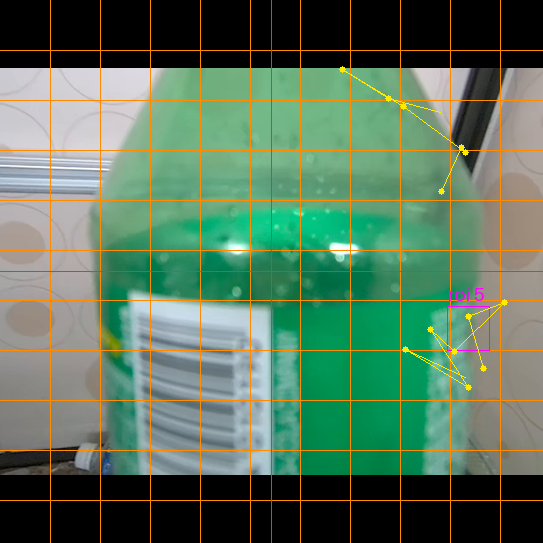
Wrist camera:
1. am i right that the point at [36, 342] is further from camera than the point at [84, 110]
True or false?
true
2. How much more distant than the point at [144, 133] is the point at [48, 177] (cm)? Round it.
39 cm
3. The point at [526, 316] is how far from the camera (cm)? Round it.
47 cm
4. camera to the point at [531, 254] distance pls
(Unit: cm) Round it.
46 cm
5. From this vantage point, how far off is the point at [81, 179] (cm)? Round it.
46 cm
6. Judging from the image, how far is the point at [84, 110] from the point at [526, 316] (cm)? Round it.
53 cm
